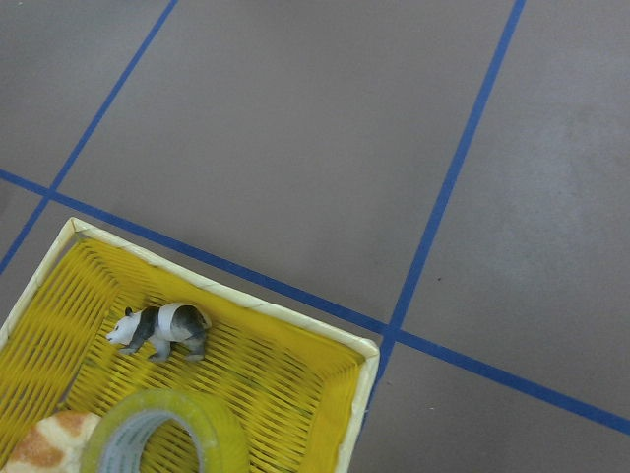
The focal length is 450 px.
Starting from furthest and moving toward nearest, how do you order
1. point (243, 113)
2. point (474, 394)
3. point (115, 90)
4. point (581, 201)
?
point (115, 90) → point (243, 113) → point (581, 201) → point (474, 394)

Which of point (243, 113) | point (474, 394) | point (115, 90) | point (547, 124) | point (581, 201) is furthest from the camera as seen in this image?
point (115, 90)

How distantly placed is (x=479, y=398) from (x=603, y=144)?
248 millimetres

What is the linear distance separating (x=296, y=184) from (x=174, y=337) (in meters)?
0.179

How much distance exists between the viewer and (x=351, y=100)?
1.524ft

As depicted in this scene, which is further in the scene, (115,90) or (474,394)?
(115,90)

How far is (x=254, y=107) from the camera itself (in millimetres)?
484

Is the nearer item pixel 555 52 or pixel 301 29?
pixel 555 52

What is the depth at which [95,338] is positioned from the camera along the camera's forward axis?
404mm

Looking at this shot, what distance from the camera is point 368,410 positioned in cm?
35.6

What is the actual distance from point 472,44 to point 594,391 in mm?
338

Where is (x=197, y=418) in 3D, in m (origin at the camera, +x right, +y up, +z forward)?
(-0.082, -0.127, 0.315)

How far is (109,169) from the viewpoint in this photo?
0.489 m

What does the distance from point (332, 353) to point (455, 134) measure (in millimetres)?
241

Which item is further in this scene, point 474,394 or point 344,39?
point 344,39

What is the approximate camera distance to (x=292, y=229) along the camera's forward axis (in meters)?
0.425

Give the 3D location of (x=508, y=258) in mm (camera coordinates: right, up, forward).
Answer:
(161, -20, 379)

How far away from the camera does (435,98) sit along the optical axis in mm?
448

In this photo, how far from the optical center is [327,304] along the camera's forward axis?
393 millimetres

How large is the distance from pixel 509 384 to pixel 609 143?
0.231 metres

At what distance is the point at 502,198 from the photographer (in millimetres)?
399

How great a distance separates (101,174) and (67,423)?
0.255m

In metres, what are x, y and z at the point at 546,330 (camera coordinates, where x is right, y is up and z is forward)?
(0.181, -0.075, 0.355)
